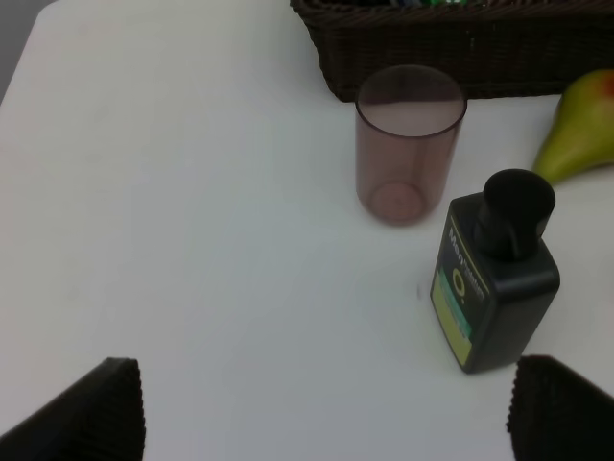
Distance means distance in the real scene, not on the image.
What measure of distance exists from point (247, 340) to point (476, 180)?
20.8cm

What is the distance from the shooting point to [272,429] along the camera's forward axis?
0.333 m

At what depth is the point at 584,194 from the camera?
16.70 inches

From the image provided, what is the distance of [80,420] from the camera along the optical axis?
3.69 inches

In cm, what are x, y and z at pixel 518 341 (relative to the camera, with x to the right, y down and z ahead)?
(11.0, 5.7, 31.2)

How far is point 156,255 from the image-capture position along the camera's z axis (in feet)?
1.308

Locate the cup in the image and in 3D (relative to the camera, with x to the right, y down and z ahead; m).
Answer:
(411, 143), at (0.057, -0.052, 0.337)

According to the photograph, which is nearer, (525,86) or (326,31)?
(326,31)

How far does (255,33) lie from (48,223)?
25.6 cm

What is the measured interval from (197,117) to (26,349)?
0.218 meters

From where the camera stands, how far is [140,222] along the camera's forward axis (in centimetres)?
41.4

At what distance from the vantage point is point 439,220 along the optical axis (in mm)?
416

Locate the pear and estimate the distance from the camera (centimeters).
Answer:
(579,130), 39.9 centimeters

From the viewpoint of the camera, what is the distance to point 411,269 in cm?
39.5

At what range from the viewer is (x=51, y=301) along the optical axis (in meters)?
0.377

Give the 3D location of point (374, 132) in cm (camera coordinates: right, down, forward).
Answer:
(3.6, -5.9, 33.9)

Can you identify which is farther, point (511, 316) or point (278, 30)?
point (278, 30)

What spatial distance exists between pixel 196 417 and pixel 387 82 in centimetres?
23.3

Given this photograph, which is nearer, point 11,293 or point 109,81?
point 11,293
